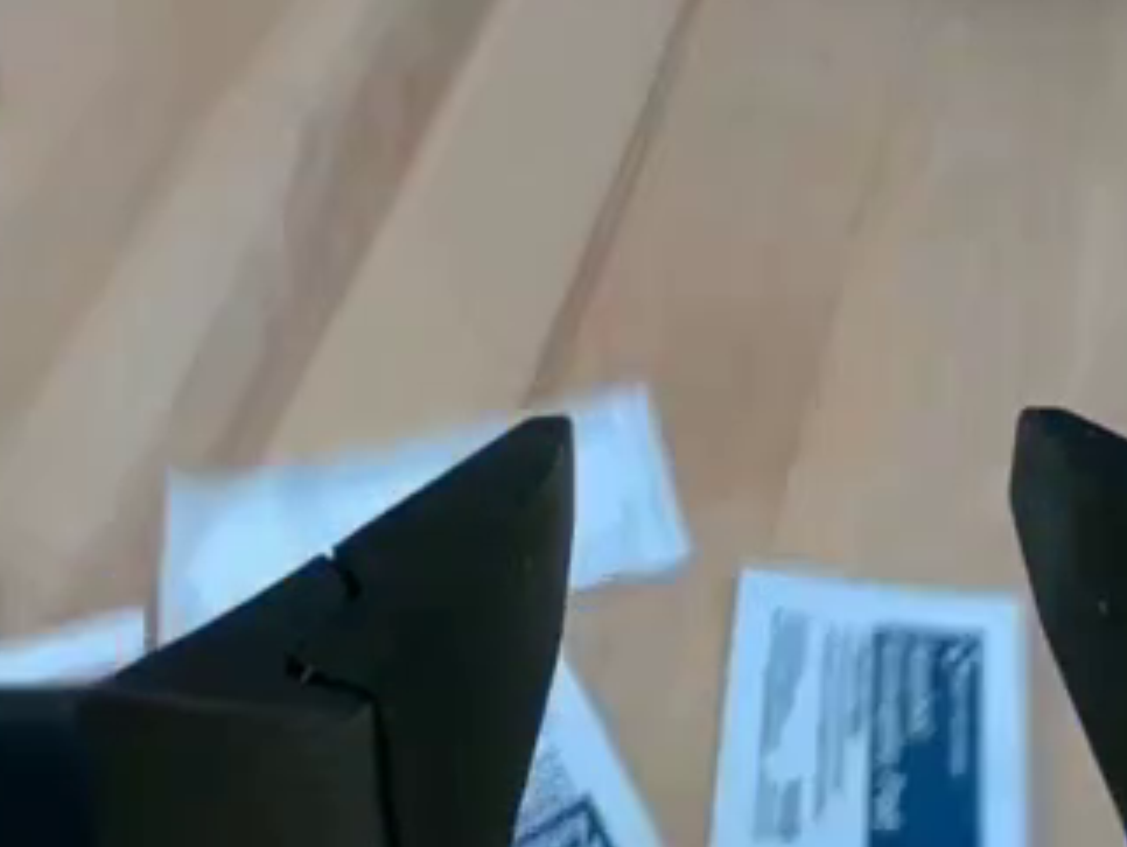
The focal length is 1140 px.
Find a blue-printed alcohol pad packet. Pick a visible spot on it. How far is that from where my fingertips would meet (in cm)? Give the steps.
Where the fingertips would meet: at (794, 451), depth ≈ 10.9 cm
Blue-printed alcohol pad packet: at (873, 691), depth ≈ 19.1 cm
Forward = object depth − fingertip depth = 19.1 − 10.9 = 8.2 cm
Right of the fingertips ≈ 2.1 cm
Down from the fingertips ≈ 5.5 cm
Total distance = √(forward² + right² + down²) = √(8.2² + 2.1² + 5.5²) = 10.1 cm
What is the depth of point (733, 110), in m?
0.26
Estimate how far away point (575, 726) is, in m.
0.18
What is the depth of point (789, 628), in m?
0.20
